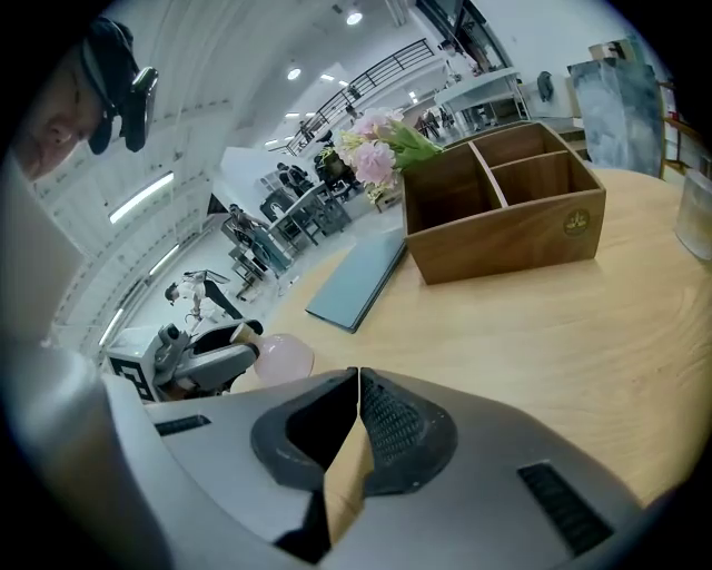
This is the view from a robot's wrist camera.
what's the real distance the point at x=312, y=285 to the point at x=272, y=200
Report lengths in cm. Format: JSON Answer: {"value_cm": 349.2}
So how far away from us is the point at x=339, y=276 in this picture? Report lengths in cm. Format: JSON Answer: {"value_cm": 32.9}
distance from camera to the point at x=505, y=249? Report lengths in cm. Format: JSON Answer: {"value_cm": 12.5}
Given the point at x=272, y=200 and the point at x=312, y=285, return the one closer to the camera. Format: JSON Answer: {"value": "point at x=312, y=285"}
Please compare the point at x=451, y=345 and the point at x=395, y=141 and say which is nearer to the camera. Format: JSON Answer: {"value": "point at x=451, y=345"}
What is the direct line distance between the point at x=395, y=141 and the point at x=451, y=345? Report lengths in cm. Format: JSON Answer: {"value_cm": 23.7}
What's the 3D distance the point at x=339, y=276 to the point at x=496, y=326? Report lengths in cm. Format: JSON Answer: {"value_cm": 26.8}
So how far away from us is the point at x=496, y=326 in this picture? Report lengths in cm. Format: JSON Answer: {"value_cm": 12.2}
